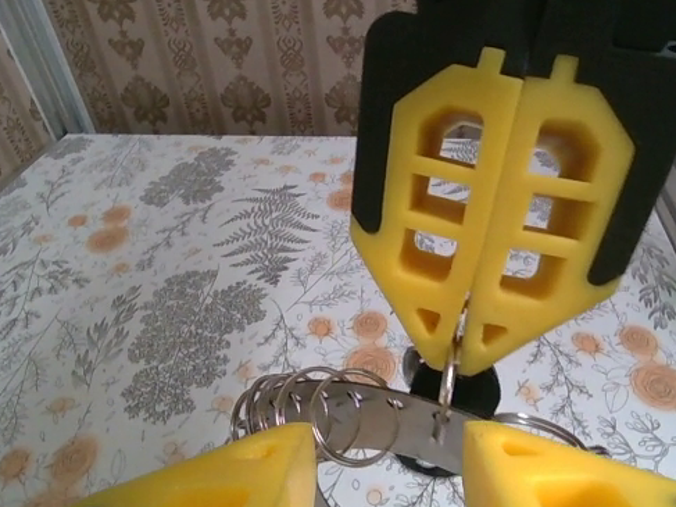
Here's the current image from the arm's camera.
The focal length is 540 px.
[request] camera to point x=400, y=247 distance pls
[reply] 10.2 centimeters
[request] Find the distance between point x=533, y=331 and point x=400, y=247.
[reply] 3.0 centimeters
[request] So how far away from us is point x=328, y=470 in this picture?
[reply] 33.9 centimeters
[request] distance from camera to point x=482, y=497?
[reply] 7.7 centimeters
